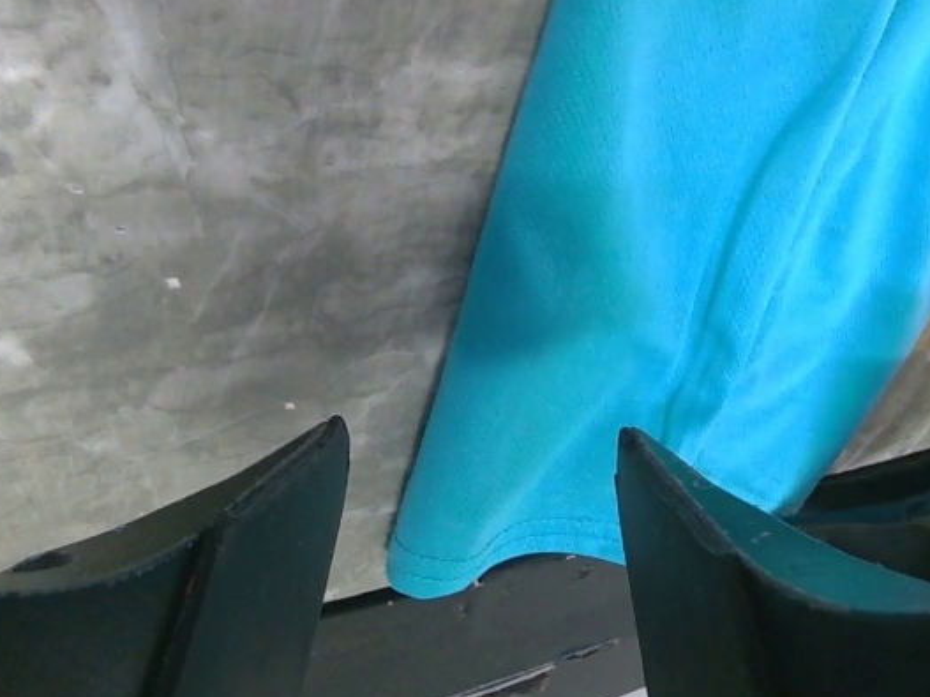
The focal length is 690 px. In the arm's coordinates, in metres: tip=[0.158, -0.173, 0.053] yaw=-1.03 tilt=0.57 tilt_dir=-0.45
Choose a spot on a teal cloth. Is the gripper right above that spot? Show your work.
Teal cloth: pixel (775, 127)
Where the gripper would land: (404, 338)
Offset right in the image ≈ 0.106 m
Offset up in the image ≈ 0.047 m
Image right, in the arm's axes = (cos(yaw), sin(yaw)) = (cos(-1.03), sin(-1.03)) = (0.515, -0.857)
Image up, in the arm's axes = (-sin(yaw), cos(yaw)) = (0.857, 0.515)
Move = offset right × image right + offset up × image up = 0.106 × (0.515, -0.857) + 0.047 × (0.857, 0.515) = (0.095, -0.067) m
Goal = tip + move = (0.158, -0.173) + (0.095, -0.067) = (0.253, -0.240) m
Length of the move = √(0.095² + (-0.067)²) = 0.116 m
Lined up (within 0.02 m)? 0.116 ≥ 0.02, so no
